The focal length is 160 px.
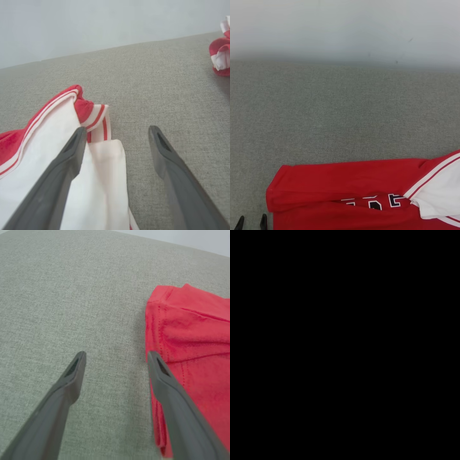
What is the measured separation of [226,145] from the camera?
0.412 ft

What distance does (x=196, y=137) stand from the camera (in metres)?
0.14

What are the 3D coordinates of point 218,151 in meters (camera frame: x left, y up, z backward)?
(-0.085, -0.030, -0.124)

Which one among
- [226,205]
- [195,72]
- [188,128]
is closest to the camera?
[226,205]

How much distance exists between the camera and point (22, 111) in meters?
0.21

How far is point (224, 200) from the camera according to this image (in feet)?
0.34

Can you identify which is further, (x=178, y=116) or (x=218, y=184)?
(x=178, y=116)

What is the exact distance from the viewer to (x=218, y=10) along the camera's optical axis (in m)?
0.36

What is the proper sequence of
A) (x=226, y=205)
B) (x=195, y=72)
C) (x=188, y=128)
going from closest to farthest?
(x=226, y=205) → (x=188, y=128) → (x=195, y=72)

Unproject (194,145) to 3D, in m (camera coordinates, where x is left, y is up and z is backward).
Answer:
(-0.069, -0.027, -0.132)

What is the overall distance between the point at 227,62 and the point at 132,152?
13.3cm

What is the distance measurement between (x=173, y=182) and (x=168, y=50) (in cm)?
24.7

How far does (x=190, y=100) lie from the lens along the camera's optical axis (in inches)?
6.52

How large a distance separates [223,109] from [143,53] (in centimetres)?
16.9

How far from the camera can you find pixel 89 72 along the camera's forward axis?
250 millimetres

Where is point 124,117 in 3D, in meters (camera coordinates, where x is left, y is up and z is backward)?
(-0.011, -0.002, -0.171)

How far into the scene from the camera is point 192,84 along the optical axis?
183mm

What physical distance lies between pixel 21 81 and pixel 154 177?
25.5 cm

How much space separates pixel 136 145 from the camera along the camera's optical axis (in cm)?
14.6

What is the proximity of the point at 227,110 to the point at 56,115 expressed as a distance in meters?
0.16

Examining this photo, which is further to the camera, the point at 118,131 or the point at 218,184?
the point at 118,131

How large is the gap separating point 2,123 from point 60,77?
4.04 inches
